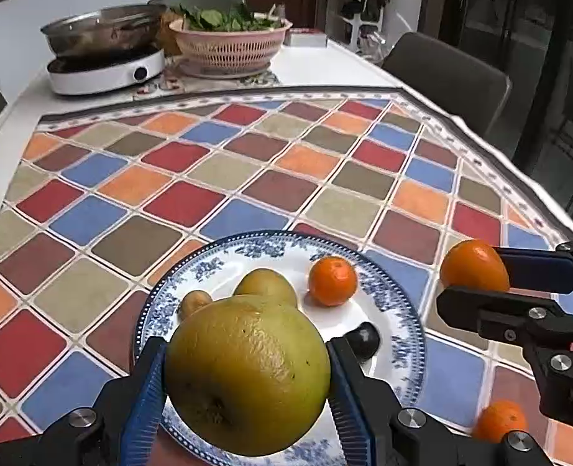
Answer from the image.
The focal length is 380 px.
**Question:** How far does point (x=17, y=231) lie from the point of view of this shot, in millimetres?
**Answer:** Approximately 348 mm

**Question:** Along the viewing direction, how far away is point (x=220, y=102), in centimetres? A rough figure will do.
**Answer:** Approximately 62 cm

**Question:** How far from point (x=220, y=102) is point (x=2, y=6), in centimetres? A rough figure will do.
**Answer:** Approximately 157 cm

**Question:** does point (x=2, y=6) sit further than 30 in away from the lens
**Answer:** Yes

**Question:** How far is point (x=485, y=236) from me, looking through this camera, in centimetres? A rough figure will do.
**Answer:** Approximately 41 cm

